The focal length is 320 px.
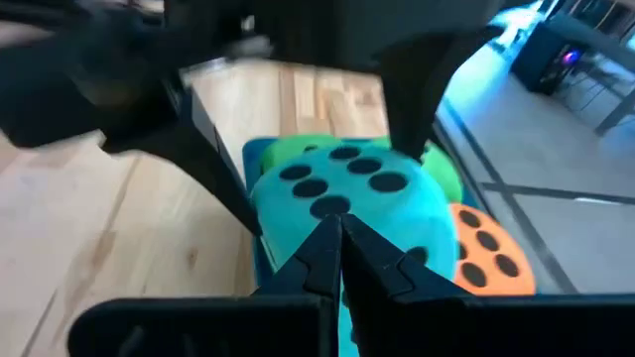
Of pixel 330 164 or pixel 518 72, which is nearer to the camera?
pixel 330 164

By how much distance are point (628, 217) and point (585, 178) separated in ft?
1.00

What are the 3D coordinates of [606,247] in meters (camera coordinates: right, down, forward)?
(1.451, 0.355, 1.595)

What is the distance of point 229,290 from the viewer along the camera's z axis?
24.4 cm

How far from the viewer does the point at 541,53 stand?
269.6 cm

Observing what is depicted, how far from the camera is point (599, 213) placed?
1786 millimetres

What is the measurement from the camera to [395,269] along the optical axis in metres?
0.07

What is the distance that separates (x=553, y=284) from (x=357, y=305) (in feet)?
5.53

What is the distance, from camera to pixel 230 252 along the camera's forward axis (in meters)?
0.27

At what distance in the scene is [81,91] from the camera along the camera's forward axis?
8.7 centimetres

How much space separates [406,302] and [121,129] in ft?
0.30

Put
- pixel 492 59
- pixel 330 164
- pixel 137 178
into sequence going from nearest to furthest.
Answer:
pixel 330 164, pixel 137 178, pixel 492 59

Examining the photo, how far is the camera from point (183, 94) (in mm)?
124

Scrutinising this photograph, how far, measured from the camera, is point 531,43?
110.27 inches

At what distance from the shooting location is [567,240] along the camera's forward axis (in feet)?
5.18

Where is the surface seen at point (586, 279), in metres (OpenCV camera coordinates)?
(1.207, 0.459, 1.424)

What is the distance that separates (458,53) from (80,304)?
0.27 metres

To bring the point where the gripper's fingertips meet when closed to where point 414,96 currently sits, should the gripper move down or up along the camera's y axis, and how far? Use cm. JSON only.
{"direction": "up", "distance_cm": 5.4}

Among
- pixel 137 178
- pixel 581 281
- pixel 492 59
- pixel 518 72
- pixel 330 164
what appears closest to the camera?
pixel 330 164

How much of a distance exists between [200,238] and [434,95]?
8.49 inches

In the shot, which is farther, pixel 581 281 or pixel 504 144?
pixel 504 144

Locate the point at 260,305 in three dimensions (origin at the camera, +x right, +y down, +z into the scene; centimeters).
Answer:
(-0.6, 1.4, 3.5)

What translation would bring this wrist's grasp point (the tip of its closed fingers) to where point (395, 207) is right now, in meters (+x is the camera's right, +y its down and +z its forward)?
(0.021, -0.006, 0.021)

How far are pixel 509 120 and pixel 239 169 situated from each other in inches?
102.73

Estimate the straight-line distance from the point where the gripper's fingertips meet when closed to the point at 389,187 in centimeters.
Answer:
4.0

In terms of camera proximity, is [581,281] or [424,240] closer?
[424,240]

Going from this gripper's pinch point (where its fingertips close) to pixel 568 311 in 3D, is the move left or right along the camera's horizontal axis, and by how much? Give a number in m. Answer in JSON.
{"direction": "right", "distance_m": 0.017}
